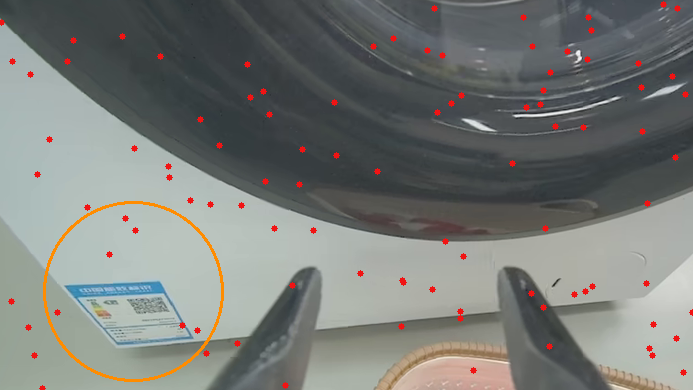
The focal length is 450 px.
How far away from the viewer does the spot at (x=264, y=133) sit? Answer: 26.0 cm
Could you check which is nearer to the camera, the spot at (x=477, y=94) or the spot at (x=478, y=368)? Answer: the spot at (x=477, y=94)
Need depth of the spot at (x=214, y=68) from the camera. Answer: 23.9 cm
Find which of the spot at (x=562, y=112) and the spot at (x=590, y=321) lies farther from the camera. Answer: the spot at (x=590, y=321)
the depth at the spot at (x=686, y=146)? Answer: 26.1 cm
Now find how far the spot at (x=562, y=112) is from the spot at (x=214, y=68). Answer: 19.4 cm
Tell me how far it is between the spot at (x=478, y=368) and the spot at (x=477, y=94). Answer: 22.8 cm
